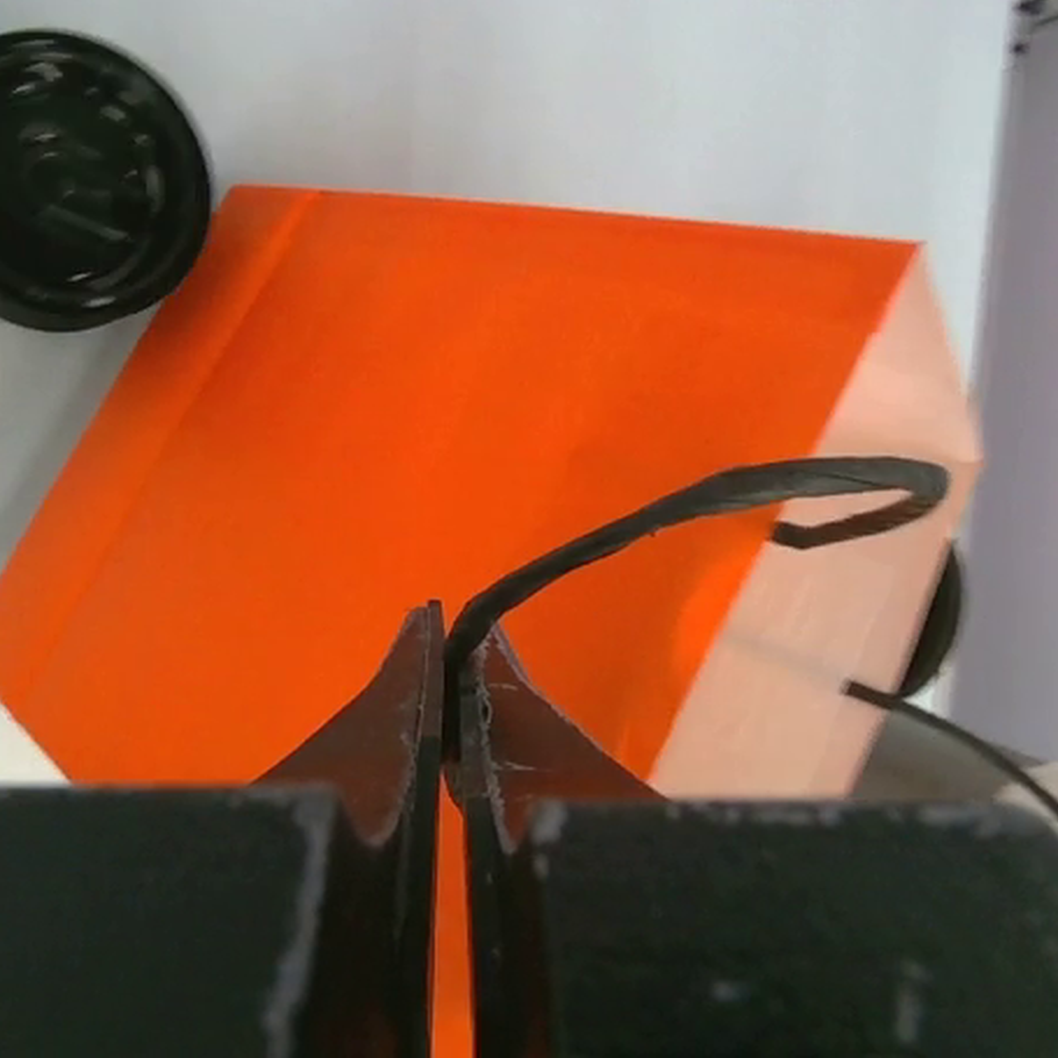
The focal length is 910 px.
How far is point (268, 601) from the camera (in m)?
0.263
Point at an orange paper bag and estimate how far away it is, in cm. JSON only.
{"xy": [389, 396], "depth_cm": 26.8}
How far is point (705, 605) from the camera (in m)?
0.192
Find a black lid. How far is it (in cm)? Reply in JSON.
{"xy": [63, 180], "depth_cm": 31.0}
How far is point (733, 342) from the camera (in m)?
0.209
